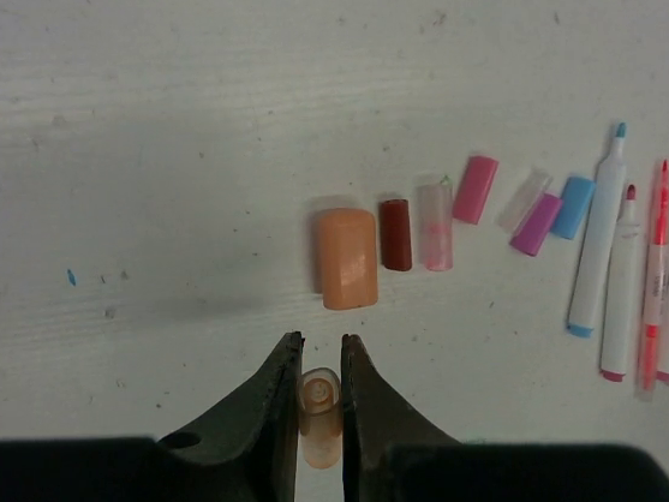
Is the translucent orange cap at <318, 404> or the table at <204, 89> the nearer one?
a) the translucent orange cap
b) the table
a
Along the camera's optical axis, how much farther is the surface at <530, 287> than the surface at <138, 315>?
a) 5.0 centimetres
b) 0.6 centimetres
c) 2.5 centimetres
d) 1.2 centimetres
a
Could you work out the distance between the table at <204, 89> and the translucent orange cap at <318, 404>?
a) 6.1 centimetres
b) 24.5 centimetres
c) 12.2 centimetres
c
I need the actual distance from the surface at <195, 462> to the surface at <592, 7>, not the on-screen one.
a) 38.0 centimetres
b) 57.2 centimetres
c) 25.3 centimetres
c
